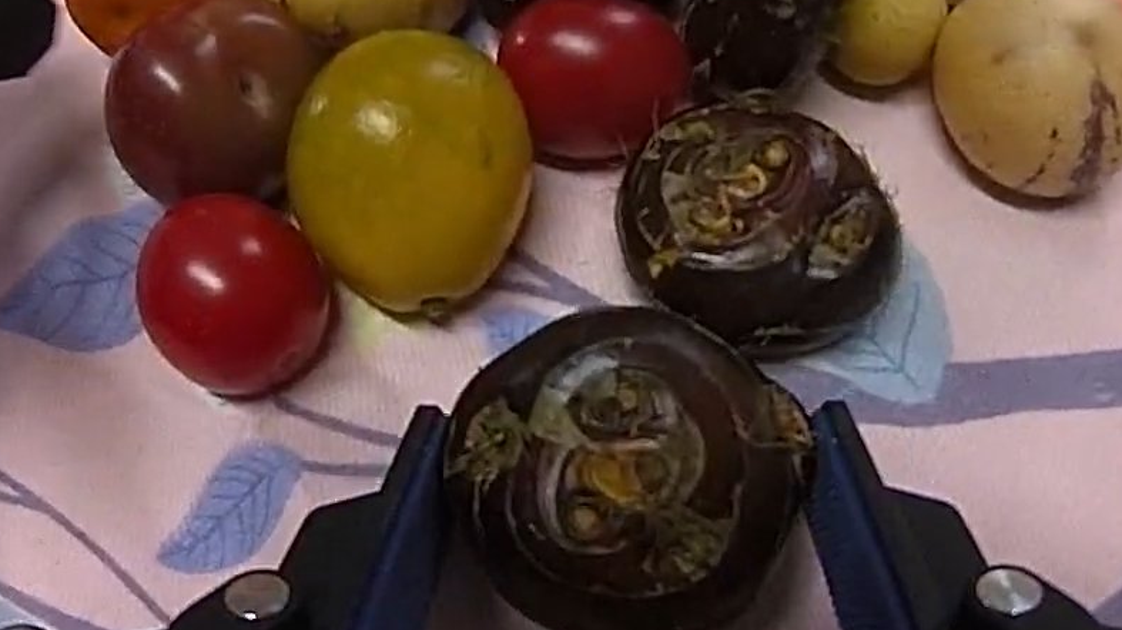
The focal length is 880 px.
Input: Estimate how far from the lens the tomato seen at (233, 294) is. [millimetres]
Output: 116 mm
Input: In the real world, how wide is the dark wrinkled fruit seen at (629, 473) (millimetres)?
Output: 44 mm
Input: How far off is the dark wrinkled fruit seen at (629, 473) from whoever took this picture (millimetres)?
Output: 100 mm
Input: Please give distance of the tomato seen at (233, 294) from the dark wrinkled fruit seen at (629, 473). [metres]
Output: 0.063 m
